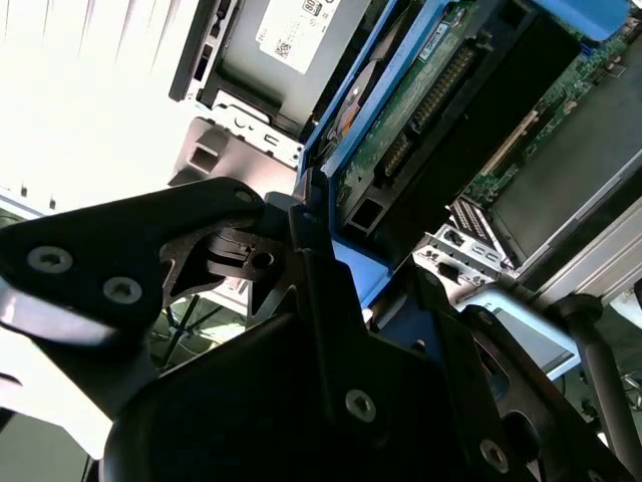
Along the viewing direction, how far away is the spot at pixel (114, 161)? Measure in centimeters. Digits only.
51.5
farther from camera: the spot at pixel (531, 301) than the spot at pixel (318, 235)?
yes
How far is the spot at pixel (50, 204) beyond the spot at pixel (159, 89) as seen from the camera? Measure in centimeters. Digits only.
9.5
In the actual world, the spot at pixel (159, 89) is how far from the spot at pixel (124, 100)? Measure in centimeters. Digits only.
4.8
How far does the camera sit from the spot at pixel (124, 100)? Measure in centimeters. Digits only.
47.2
What's the straight distance from the spot at pixel (114, 161) over to the spot at pixel (318, 235)? Measure in centimeters. Digits only.
49.4
